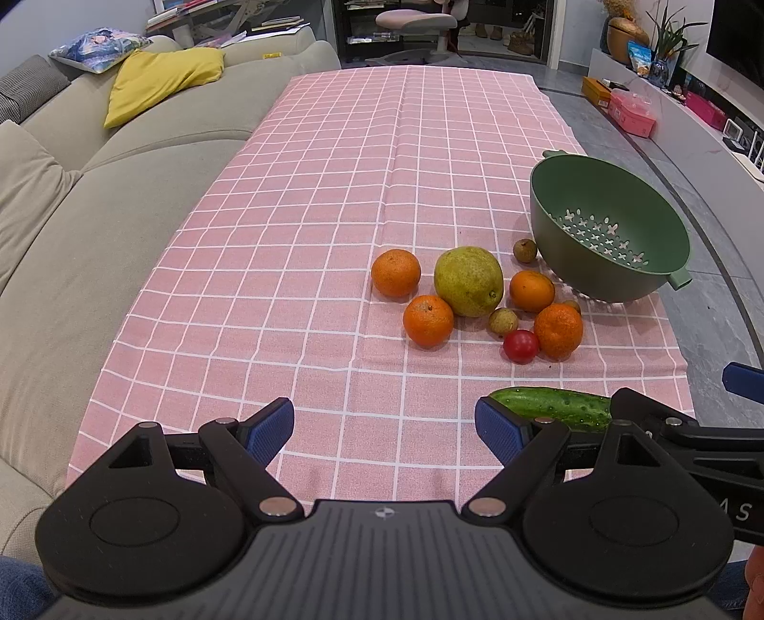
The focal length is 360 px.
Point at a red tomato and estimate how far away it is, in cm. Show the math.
Location: (521, 343)
Endpoints: (520, 329), (520, 363)
Apparent size = 363 - 329 = 34 px
Real size ~ 2.9 cm
Distance from the camera = focal length * real size / apparent size = 360 * 2.9 / 34 = 30.7 cm
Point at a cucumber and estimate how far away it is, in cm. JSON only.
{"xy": [585, 412], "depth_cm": 23.2}
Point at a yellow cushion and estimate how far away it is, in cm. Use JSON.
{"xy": [147, 78], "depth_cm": 81.0}
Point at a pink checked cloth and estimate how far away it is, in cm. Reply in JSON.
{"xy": [258, 304], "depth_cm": 35.4}
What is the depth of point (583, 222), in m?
0.401
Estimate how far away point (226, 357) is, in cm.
31.9
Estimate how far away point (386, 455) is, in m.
0.262
